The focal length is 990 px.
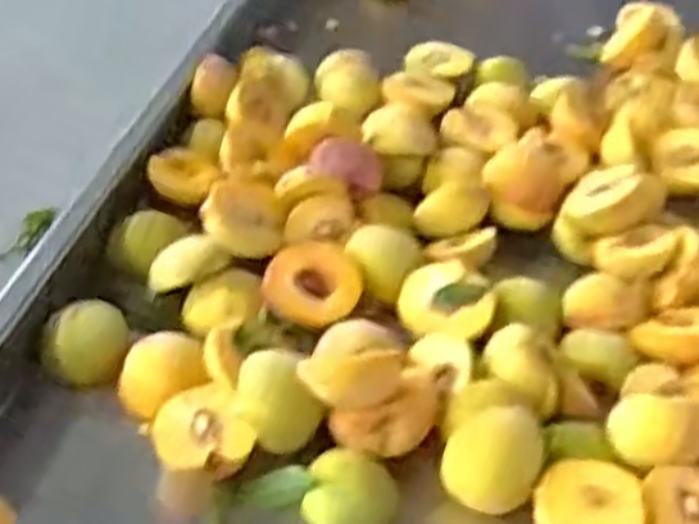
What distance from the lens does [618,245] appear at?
0.78 m

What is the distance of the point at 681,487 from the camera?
0.62m

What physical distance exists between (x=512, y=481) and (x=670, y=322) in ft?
0.68

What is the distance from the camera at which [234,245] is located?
777mm

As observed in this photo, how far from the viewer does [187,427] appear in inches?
24.94

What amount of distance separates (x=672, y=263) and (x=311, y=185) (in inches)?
11.33

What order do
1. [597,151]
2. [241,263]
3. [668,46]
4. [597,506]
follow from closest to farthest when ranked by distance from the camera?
1. [597,506]
2. [241,263]
3. [597,151]
4. [668,46]

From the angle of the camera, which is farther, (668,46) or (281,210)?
(668,46)

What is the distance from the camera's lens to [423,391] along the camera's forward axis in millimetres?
646

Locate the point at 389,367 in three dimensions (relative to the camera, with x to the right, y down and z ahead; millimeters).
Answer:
(25, 68, 637)

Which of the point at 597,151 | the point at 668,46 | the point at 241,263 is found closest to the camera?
the point at 241,263

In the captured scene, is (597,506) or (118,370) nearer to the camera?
(597,506)

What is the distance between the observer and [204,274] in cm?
76.5

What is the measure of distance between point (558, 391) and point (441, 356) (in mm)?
82

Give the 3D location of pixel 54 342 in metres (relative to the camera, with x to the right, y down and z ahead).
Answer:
(-0.207, 0.057, 0.686)

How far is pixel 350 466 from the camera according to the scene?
0.62 meters

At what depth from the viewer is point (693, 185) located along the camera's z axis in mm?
891

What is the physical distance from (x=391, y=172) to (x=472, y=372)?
254 millimetres

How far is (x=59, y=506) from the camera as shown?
0.63 m

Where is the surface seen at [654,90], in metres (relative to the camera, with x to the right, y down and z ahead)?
(0.297, -0.167, 0.981)

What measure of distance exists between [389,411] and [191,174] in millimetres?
329

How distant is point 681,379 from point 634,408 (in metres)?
0.09

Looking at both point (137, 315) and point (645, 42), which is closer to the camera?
point (137, 315)
